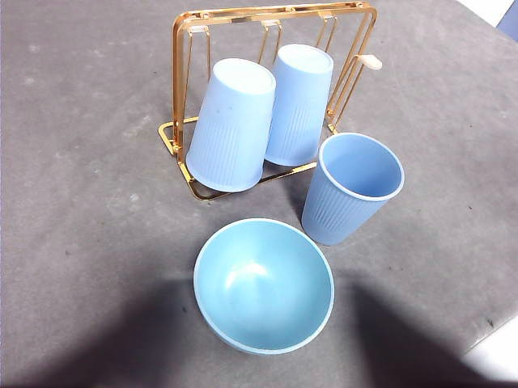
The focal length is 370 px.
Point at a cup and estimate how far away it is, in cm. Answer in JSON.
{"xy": [353, 194], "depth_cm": 32.2}
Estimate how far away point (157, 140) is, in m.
0.456
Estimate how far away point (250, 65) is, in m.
0.336
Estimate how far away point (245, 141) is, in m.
0.338
